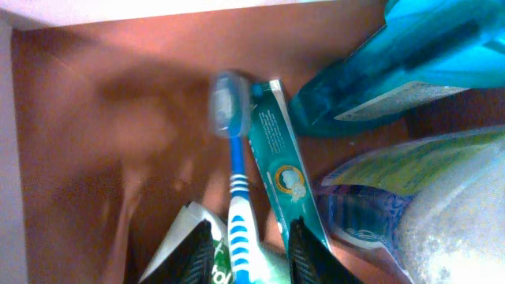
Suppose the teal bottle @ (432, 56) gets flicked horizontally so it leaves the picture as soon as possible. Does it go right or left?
right
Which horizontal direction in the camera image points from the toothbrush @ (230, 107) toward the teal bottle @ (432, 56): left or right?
right
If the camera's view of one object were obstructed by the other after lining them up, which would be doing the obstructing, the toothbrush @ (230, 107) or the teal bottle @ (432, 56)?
the teal bottle
